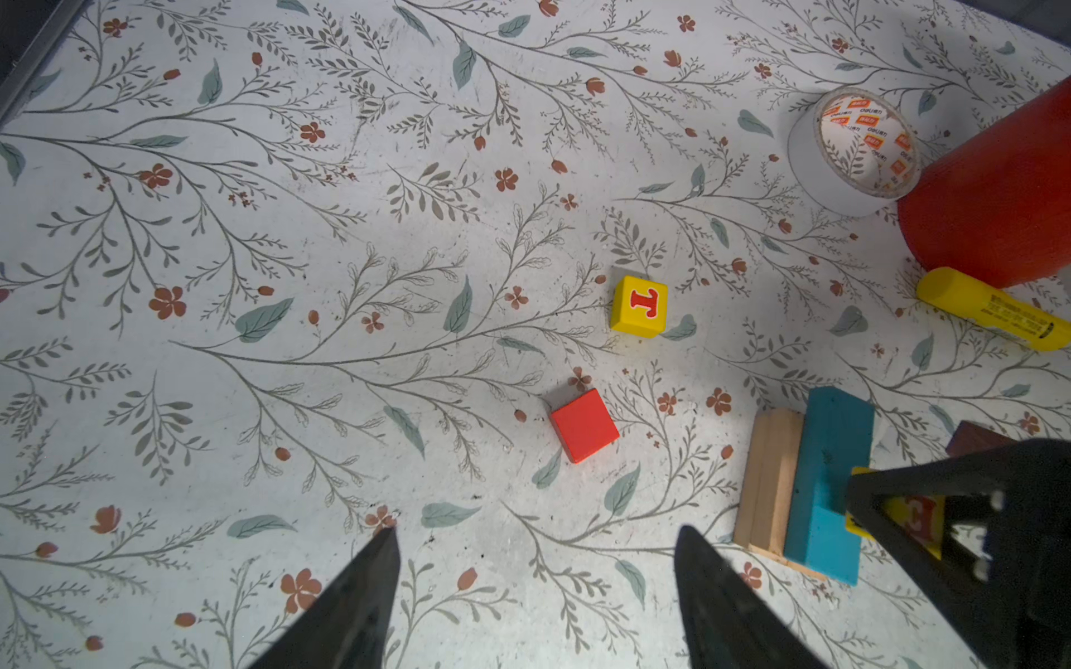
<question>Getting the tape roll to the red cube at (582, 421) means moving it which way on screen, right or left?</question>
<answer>left</answer>
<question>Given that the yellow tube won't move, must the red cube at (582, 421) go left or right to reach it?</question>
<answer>right</answer>
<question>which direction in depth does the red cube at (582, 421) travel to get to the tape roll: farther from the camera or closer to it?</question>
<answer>farther</answer>
